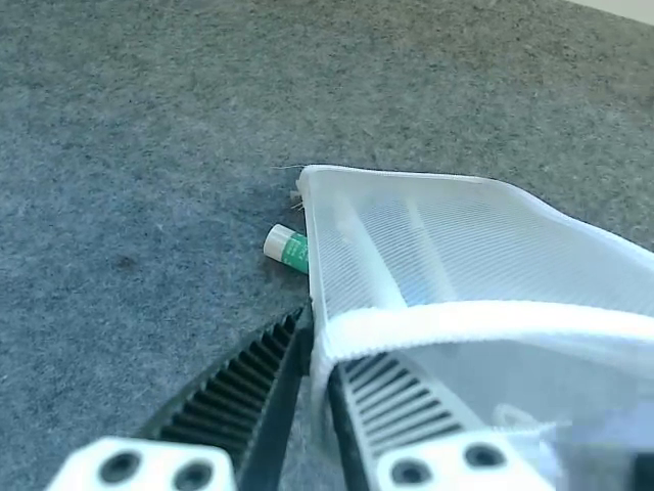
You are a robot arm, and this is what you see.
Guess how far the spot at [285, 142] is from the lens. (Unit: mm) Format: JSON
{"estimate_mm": 328}
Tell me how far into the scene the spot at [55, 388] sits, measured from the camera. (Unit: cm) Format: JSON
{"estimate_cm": 24.0}
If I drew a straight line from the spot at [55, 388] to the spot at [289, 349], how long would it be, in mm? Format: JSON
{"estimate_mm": 187}
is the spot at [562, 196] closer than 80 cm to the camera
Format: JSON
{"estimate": true}
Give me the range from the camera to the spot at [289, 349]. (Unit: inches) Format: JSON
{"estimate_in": 4.6}
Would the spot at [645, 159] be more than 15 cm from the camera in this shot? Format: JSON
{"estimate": true}
